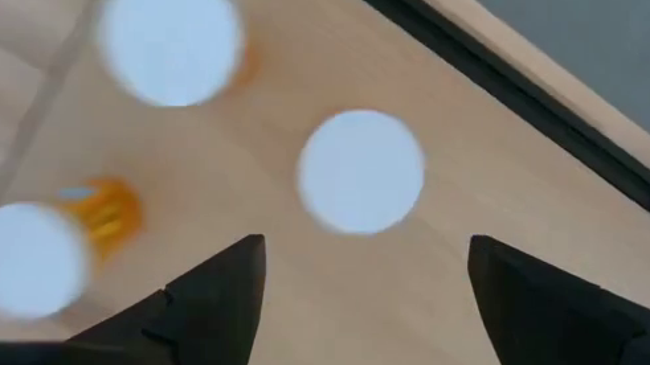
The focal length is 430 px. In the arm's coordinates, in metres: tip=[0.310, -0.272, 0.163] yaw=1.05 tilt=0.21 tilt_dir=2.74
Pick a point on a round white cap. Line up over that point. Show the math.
Round white cap: pixel (359, 175)
Where the gripper would land: (364, 205)
Gap right in the picture ≈ -0.002 m
Gap up in the picture ≈ 0.012 m
Picture right, in the arm's axes = (cos(yaw), sin(yaw)) = (cos(1.05), sin(1.05)) = (0.498, 0.867)
Picture up, in the arm's axes = (-sin(yaw), cos(yaw)) = (-0.867, 0.498)
Move = gap right × picture right + gap up × picture up = -0.002 × (0.498, 0.867) + 0.012 × (-0.867, 0.498) = (-0.011, 0.004) m
Target = tip + move = (0.310, -0.272) + (-0.011, 0.004) = (0.299, -0.268) m
Length of the move = √((-0.011)² + 0.004²) = 0.012 m
Lined up before moving (within 0.02 m)? 0.012 < 0.02, so yes
